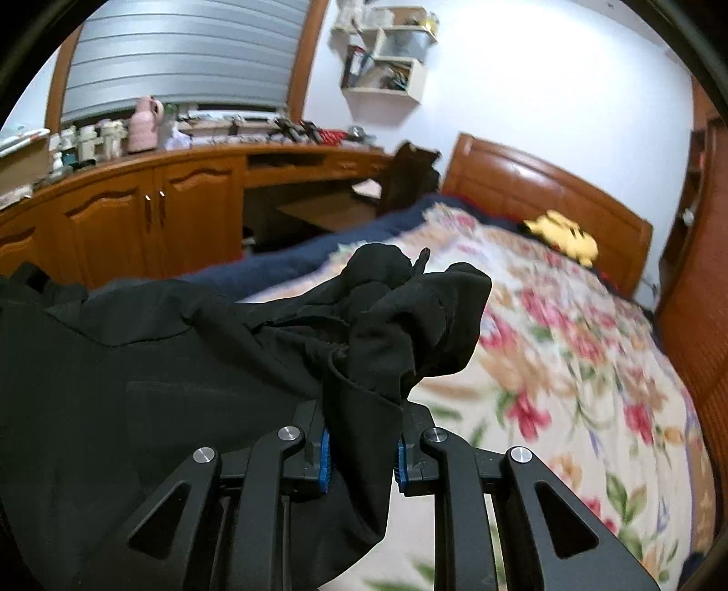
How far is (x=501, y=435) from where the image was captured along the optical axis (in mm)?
303

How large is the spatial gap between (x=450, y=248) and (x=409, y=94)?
3.653 feet

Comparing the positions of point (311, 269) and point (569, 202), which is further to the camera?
point (569, 202)

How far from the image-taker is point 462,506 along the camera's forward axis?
4.9 cm

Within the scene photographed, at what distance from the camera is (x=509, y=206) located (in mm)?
1285

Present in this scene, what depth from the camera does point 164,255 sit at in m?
0.742

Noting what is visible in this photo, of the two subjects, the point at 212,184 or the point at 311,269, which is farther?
the point at 212,184

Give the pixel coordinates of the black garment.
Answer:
(228, 364)

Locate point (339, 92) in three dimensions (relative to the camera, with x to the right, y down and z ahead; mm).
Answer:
(-160, -1399, 1499)

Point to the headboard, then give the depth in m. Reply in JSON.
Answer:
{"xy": [546, 191], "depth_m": 1.180}

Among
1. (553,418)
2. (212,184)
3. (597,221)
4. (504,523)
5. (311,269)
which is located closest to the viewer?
(504,523)

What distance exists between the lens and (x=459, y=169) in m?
1.345

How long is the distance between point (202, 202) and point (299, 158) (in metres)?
0.485

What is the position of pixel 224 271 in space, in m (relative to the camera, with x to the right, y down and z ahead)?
(-0.261, -0.065, 0.488)

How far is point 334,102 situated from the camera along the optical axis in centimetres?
155.0

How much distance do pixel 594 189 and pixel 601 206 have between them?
9.8 cm

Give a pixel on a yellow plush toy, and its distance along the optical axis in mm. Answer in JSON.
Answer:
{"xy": [564, 237], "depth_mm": 1078}

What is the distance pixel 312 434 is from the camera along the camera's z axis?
0.079m

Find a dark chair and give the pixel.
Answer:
[410,177]

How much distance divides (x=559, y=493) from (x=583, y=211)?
1636 mm

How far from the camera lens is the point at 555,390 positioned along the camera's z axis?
385mm
